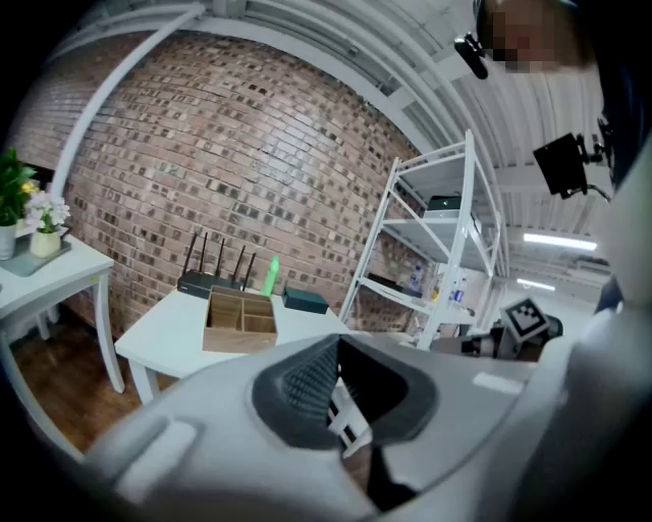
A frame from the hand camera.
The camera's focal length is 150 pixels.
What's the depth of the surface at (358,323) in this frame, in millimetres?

1150mm

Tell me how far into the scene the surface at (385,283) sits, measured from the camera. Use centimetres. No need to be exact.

88cm

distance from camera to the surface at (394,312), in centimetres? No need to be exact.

134cm

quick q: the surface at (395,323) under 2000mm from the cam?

Yes

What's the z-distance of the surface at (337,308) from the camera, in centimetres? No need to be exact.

105cm

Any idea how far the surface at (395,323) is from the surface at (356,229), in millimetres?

1027mm

